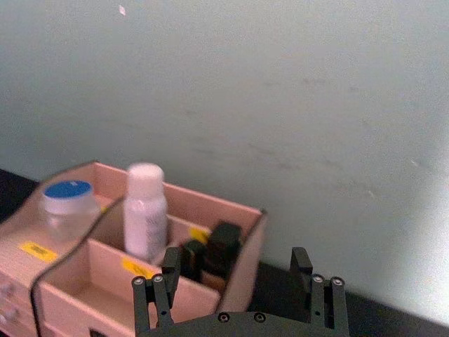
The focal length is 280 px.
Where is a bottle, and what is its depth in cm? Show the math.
Location: (145, 203)
Opposite edges: (123, 212), (165, 212)
Span in the image = 165 - 123 = 42 px
True span ≈ 4.3 cm
Distance = focal length * true span / span in the image = 280 * 4.3 / 42 = 28.7 cm
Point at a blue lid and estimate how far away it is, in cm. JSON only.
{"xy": [71, 189], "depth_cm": 32.9}
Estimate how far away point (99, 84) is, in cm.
49.0
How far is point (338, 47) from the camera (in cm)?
33.4
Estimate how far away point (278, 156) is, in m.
0.41
